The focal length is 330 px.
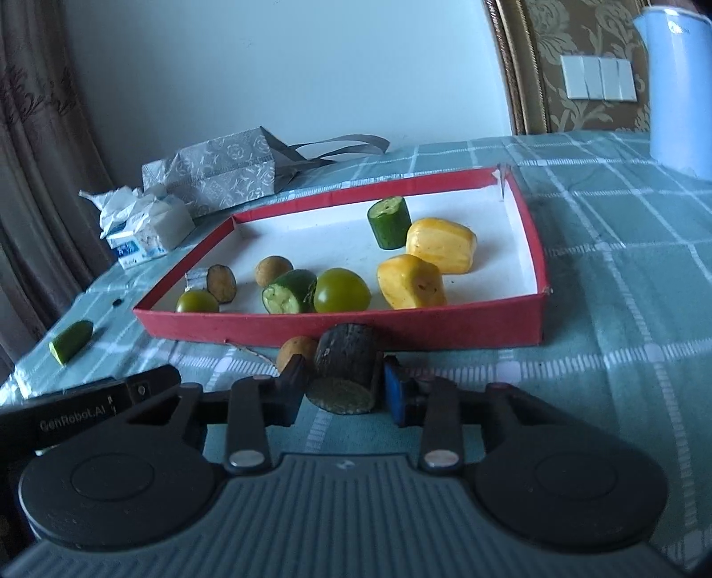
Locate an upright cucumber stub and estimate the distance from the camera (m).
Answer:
[389, 222], 0.252 m

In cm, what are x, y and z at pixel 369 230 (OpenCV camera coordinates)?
(2.4, -4.9, 30.8)

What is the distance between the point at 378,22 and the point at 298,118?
297mm

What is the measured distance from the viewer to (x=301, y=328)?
0.180m

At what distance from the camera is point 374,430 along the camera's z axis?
142 mm

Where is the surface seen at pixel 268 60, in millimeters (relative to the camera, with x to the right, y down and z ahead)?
(-179, -525, 638)

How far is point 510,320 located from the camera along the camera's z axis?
0.141m

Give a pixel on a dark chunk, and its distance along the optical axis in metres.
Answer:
(346, 361), 0.128 metres

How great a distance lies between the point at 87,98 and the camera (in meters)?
0.776

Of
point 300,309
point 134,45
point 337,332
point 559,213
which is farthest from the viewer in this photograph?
point 134,45

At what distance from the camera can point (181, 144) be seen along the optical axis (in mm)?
825

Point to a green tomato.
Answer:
(341, 290)

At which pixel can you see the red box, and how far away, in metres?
(446,327), 0.153 metres

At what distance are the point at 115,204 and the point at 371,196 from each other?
0.422 metres

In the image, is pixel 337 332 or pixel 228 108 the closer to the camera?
pixel 337 332

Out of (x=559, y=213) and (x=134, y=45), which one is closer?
(x=559, y=213)

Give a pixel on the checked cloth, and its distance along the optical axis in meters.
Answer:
[622, 356], 0.121 meters

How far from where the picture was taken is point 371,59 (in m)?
0.589

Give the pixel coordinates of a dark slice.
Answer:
[221, 282]

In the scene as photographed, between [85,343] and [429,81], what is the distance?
75.3 cm

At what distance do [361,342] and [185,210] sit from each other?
48.7cm

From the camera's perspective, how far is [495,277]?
20.2 centimetres

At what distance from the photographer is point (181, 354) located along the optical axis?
0.775 feet
